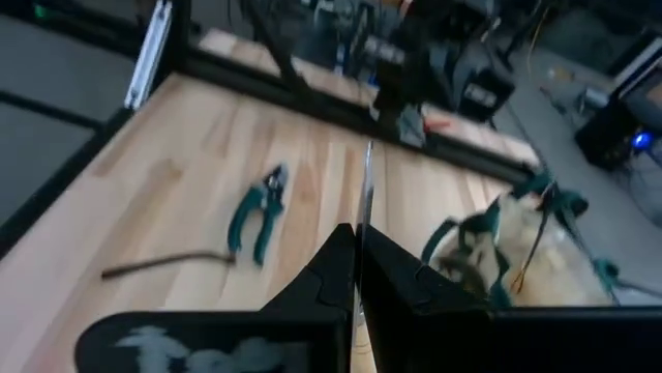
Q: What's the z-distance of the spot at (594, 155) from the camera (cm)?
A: Estimated at 284.8 cm.
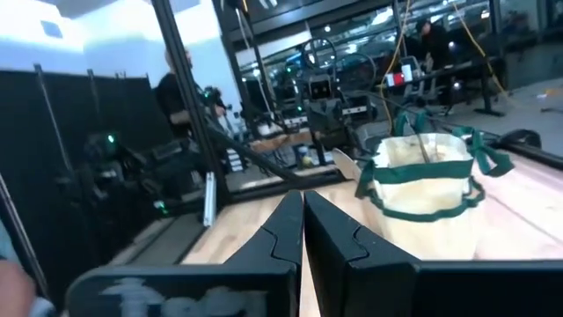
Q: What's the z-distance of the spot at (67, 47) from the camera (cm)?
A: Estimated at 294.8 cm.
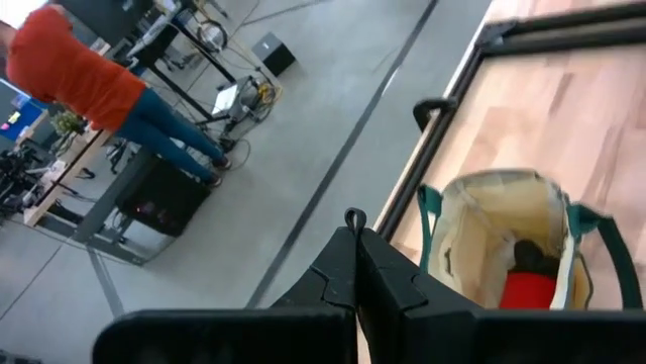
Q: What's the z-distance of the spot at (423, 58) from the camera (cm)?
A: Estimated at 209.1 cm.
